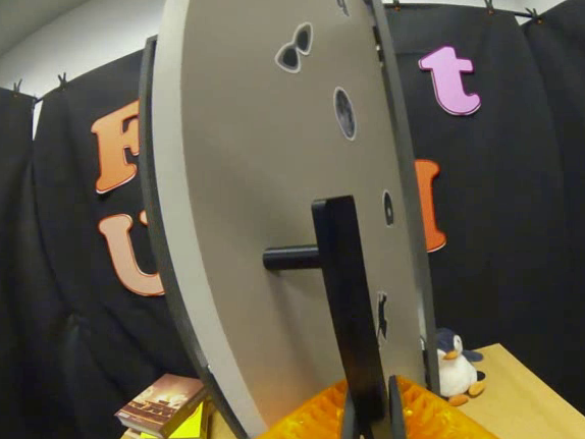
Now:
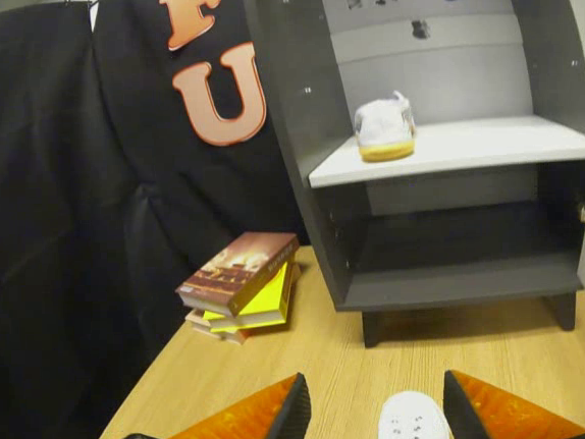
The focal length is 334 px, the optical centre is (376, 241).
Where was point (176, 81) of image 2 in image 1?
[102, 226]
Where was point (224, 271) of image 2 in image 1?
[152, 405]
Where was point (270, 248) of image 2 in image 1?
[188, 391]
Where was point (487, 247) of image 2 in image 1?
hidden
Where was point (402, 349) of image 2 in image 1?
out of view
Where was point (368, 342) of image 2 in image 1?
out of view
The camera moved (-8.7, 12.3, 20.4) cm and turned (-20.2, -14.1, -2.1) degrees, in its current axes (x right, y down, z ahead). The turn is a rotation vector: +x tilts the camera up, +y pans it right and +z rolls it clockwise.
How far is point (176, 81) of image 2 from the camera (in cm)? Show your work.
Match in image 1: (102, 226)
Lens distortion: too large to triangulate
Depth ≈ 68.0 cm
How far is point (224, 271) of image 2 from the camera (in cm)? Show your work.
Match in image 1: (152, 405)
Lens distortion: too large to triangulate
Depth ≈ 61.4 cm
